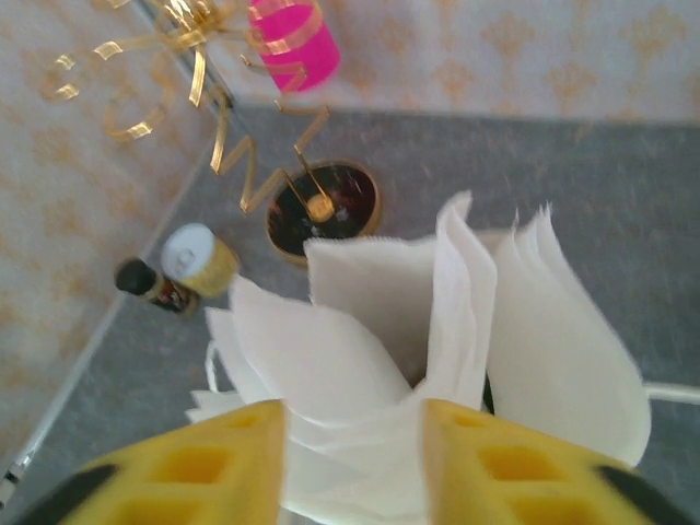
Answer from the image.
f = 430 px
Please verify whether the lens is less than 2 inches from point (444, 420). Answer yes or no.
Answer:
No
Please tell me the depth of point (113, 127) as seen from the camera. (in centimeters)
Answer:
From the viewpoint of this photo, point (113, 127) is 62.4 centimeters away.
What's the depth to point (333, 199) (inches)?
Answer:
Seen from the camera, point (333, 199) lies at a depth of 21.7 inches.
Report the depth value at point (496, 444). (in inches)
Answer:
Point (496, 444) lies at roughly 2.8 inches from the camera.
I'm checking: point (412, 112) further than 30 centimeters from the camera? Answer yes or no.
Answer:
Yes
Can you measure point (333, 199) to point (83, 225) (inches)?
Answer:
The Euclidean distance from point (333, 199) to point (83, 225) measures 14.7 inches.
